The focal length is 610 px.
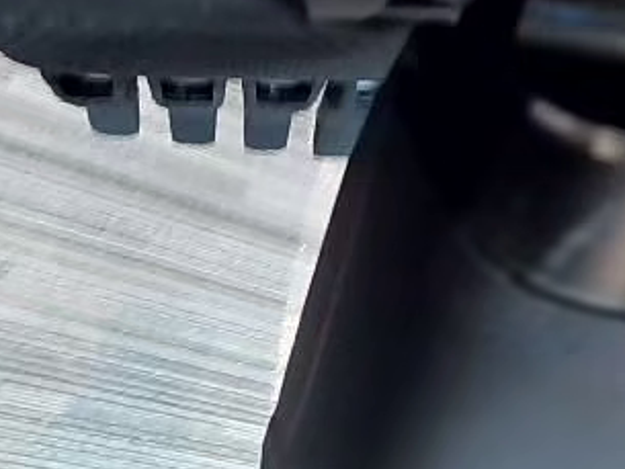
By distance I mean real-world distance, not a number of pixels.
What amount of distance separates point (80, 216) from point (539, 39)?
544 millimetres

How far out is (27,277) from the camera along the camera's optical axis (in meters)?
0.515

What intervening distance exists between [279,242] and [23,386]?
27.5 cm

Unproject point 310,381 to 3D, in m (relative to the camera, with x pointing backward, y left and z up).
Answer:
(-0.062, 0.000, -0.015)

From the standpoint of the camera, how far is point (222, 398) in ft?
1.926

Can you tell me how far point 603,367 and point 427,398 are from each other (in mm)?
13

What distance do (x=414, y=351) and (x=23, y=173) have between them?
1.780 feet

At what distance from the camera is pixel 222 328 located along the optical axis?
0.592 m

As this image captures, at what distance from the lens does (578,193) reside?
0.137 ft

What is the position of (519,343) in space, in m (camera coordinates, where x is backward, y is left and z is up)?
(-0.045, -0.015, -0.008)

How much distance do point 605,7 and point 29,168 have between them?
1.807 feet

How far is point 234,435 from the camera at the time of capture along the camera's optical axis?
1.937 ft

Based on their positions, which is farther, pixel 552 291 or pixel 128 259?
pixel 128 259

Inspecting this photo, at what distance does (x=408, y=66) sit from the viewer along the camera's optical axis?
5.2 centimetres

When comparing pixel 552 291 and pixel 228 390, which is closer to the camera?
pixel 552 291

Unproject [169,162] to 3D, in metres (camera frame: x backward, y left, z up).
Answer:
(-0.581, 0.139, 0.069)

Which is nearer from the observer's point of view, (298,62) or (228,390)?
(298,62)

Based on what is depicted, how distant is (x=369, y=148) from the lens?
0.180 feet

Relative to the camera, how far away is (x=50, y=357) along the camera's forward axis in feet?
1.707

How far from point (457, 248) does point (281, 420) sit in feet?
0.111

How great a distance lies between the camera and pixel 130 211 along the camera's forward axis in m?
0.560
